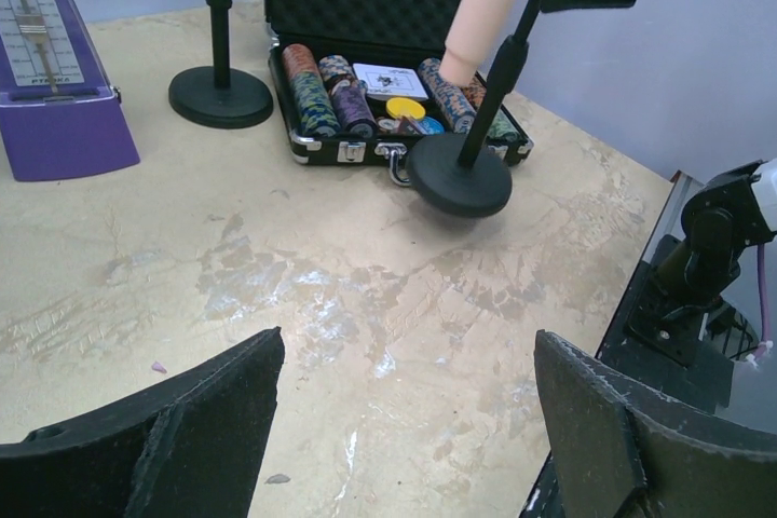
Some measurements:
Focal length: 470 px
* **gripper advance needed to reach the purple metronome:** 0.25 m
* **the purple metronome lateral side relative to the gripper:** Left
